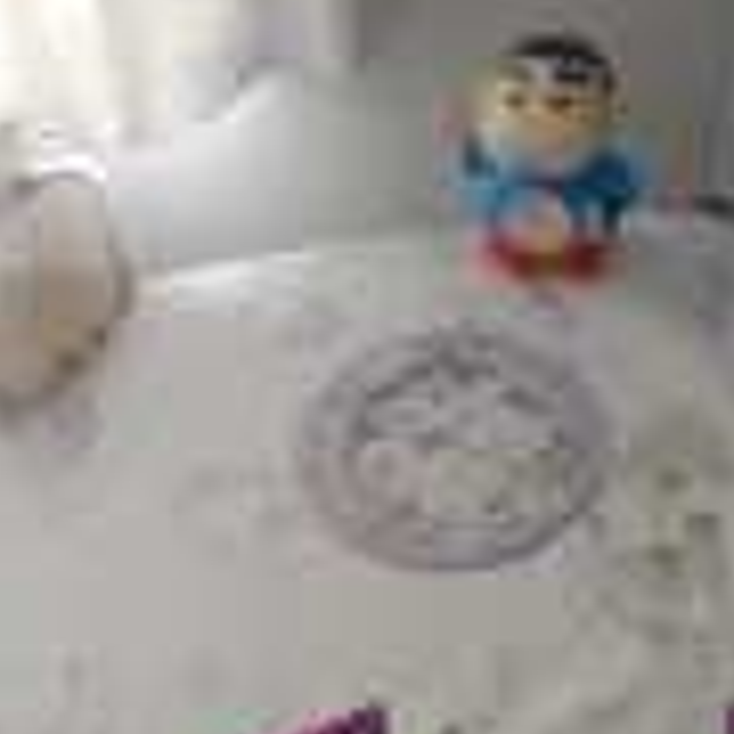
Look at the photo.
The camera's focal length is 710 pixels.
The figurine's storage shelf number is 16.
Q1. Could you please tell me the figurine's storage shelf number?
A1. Shelf number 16.

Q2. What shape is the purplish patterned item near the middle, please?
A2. Round and flat.

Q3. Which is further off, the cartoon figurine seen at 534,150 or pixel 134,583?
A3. The cartoon figurine seen at 534,150.

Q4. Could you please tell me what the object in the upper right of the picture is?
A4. It is a cartoon figurine.

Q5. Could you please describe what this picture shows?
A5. A blurry view of a pale, patterned surface with a round purplish patterned mat in the middle, a colourful cartoon figurine behind it and a beige item at the left edge.

